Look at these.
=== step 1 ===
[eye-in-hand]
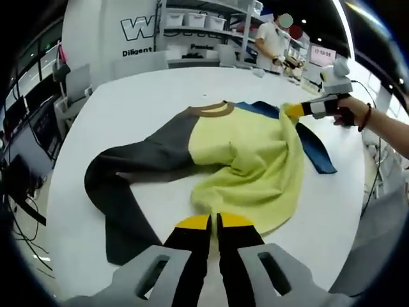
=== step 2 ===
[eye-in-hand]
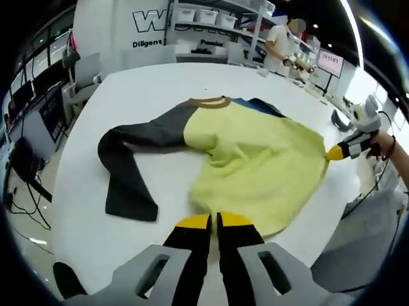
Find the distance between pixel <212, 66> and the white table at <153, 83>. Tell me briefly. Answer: About 54.3 cm, straight-line.
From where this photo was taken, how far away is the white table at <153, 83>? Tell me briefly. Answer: 48.1 cm.
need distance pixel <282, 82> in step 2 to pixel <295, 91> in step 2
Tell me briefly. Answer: It's about 17.9 cm.
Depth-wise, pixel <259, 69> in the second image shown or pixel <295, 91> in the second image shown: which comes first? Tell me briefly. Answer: That's pixel <295, 91> in the second image shown.
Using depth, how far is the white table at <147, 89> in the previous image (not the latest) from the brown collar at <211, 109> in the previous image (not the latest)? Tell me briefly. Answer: I'd say 30.9 cm.
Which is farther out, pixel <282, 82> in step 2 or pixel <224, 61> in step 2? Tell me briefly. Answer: The farther one is pixel <224, 61> in step 2.
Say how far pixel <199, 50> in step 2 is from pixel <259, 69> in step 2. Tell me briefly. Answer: Somewhere around 135.7 cm.
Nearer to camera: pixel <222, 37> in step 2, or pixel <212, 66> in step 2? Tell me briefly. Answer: The closer one is pixel <212, 66> in step 2.
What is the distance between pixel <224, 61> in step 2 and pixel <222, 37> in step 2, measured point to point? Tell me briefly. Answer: I'd say 70.0 cm.
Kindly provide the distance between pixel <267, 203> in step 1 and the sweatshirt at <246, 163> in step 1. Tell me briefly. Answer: That's roughly 6.1 cm.
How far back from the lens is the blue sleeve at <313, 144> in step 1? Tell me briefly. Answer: Approximately 28.2 cm.
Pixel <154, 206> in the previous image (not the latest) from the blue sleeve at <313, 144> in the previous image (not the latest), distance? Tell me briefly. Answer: About 38.6 cm apart.
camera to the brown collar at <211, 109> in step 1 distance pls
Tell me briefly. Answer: 34.7 cm.
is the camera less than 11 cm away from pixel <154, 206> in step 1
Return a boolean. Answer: False
